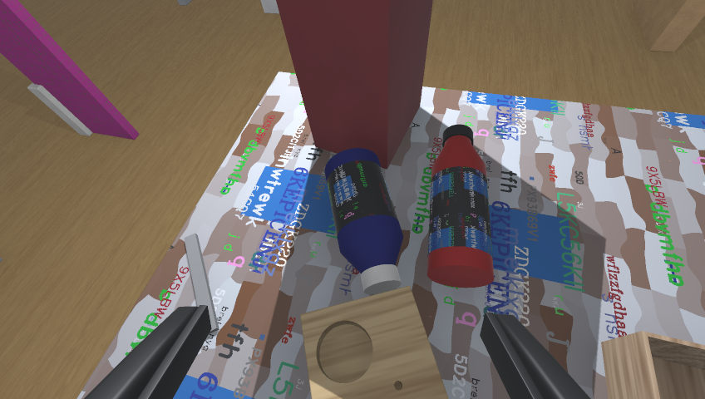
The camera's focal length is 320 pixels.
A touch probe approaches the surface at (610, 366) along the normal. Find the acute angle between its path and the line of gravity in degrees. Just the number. 90
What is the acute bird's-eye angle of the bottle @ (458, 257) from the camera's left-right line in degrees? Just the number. 81
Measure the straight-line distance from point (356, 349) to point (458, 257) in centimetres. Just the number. 9.8
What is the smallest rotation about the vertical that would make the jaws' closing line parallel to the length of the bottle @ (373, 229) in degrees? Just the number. 78
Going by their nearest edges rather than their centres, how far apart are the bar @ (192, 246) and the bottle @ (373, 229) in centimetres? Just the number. 12.0
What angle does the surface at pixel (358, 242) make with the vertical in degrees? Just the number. 50
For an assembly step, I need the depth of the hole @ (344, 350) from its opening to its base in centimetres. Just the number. 1.3
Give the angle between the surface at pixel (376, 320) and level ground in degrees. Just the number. 0
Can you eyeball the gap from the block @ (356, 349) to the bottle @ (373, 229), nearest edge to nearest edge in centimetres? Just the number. 0.9
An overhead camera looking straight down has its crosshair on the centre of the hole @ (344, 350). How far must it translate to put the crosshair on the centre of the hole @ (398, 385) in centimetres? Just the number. 3.9
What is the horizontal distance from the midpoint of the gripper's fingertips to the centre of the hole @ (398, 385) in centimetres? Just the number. 2.3
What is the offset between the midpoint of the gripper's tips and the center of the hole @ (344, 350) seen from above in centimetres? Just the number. 1.6
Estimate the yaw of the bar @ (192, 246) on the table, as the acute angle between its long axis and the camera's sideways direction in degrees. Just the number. 64
